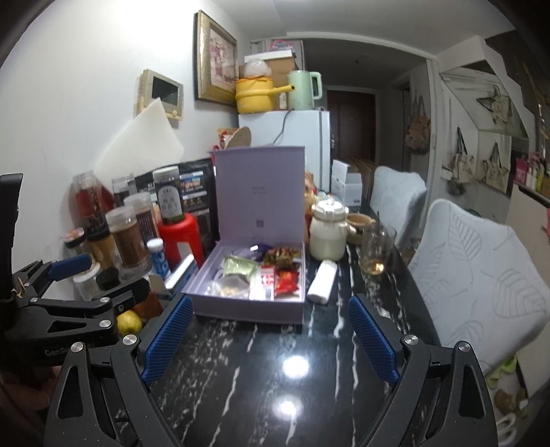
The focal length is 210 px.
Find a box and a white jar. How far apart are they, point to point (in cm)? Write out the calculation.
Box: at (258, 182), depth ≈ 50.6 cm
White jar: at (329, 227), depth ≈ 49.2 cm
Offset across the image ≈ 20.2 cm
Depth offset = 50.6 − 49.2 = 1.4 cm
Distance = √(offset across the image² + depth offset²) = √(20.2² + 1.4²) = 20.2 cm
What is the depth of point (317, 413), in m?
0.211
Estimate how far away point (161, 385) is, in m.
0.242
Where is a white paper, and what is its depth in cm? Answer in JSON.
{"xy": [147, 145], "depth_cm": 52.3}
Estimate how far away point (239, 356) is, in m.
0.310
